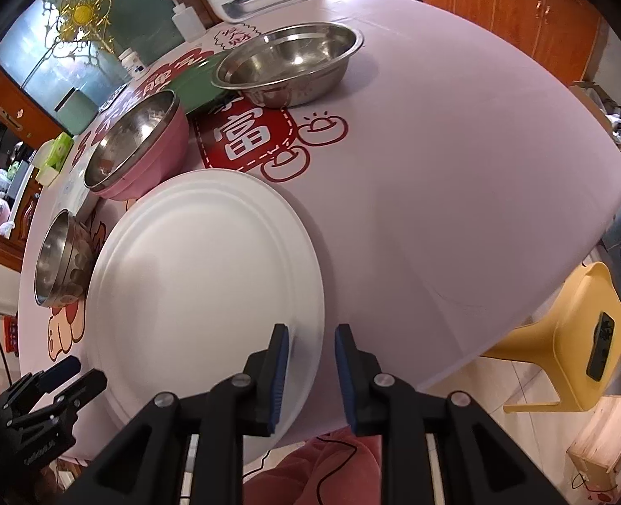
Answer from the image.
depth from camera for the spot at pixel (x=234, y=269)
=> 16.2 centimeters
Estimate depth: the spot at pixel (x=167, y=115).
=> 16.5 centimeters
i need the depth for the spot at pixel (x=253, y=429)
=> 6.2 centimeters
What's nearer the camera in this picture, the spot at pixel (x=479, y=281) or the spot at pixel (x=503, y=122)?
=> the spot at pixel (x=479, y=281)
how far away is the spot at pixel (x=520, y=217) from the camera in this shot
=> 13.5 centimeters
What distance is the spot at pixel (x=485, y=310) from the camera at?
=> 12.3 centimeters
Distance, the spot at pixel (x=167, y=115) to the spot at pixel (x=520, y=217)?
=> 28.3 centimeters
